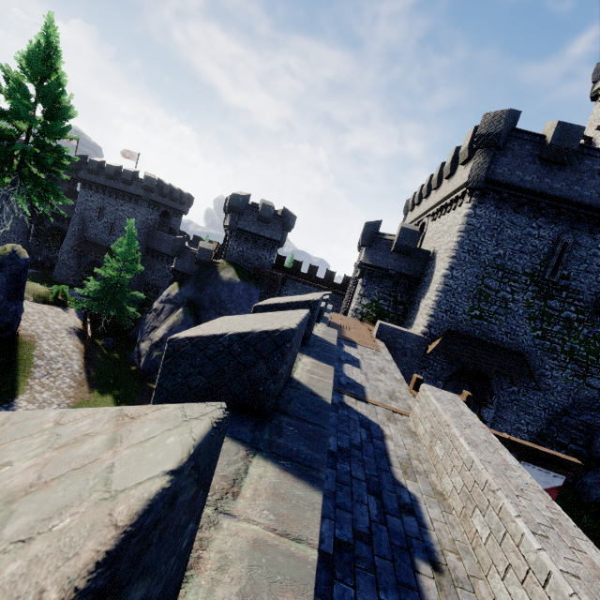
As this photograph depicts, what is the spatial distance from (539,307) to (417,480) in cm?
1623

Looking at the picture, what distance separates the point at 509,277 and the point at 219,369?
18992 millimetres

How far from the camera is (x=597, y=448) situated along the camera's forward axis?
1561cm

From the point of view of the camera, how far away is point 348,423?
698cm

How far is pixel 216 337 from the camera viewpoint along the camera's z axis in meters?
2.97

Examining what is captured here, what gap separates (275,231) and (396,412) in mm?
25814

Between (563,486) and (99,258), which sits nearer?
(563,486)

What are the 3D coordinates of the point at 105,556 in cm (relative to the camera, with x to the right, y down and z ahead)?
(-38, 50, 58)

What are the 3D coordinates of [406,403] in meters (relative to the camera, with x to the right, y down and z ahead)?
(3.29, 3.21, 9.29)

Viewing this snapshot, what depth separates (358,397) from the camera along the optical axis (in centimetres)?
860

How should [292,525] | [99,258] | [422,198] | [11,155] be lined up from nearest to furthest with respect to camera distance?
[292,525] → [11,155] → [422,198] → [99,258]

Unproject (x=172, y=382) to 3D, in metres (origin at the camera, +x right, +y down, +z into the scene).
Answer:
(-1.31, 0.84, 3.08)

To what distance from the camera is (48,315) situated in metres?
25.6

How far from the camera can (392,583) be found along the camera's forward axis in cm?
354

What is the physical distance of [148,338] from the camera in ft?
89.0

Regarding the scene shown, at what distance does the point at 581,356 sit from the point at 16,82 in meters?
33.3

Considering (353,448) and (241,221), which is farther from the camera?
(241,221)

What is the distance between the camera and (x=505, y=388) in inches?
693

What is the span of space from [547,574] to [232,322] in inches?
169

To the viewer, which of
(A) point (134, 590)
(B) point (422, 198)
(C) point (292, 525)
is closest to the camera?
(A) point (134, 590)

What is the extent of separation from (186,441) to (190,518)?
393 millimetres

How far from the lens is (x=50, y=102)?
16453 millimetres

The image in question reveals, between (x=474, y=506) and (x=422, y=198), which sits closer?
(x=474, y=506)
